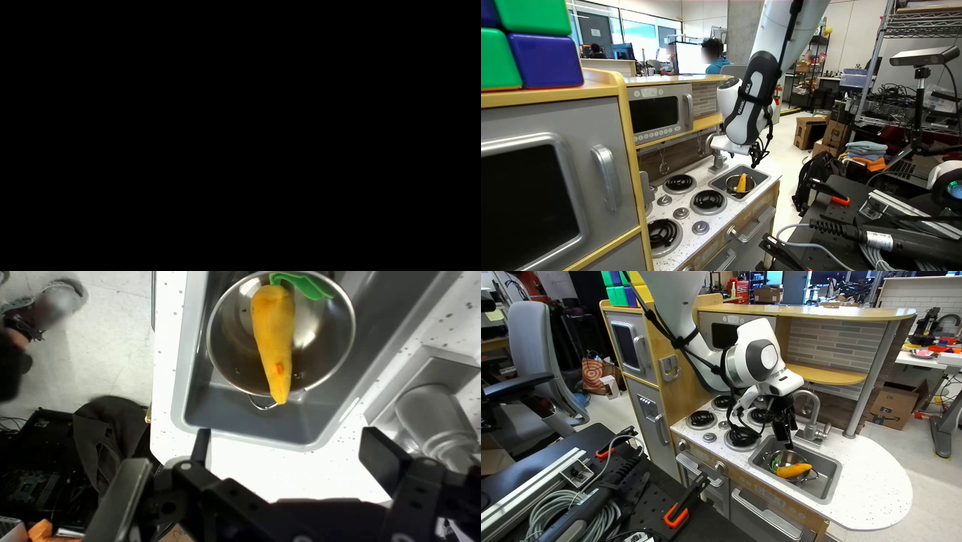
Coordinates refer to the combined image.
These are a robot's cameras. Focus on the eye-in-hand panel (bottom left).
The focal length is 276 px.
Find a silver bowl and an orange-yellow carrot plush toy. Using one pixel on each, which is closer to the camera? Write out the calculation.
Silver bowl: at (233, 346), depth ≈ 28.4 cm
Orange-yellow carrot plush toy: at (273, 334), depth ≈ 24.3 cm
Depths: 24.3 < 28.4
Closer to the camera: orange-yellow carrot plush toy
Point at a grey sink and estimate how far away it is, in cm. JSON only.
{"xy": [240, 412], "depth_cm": 34.6}
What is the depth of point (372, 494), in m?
0.442
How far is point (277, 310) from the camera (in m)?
0.237
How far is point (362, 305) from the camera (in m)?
0.248
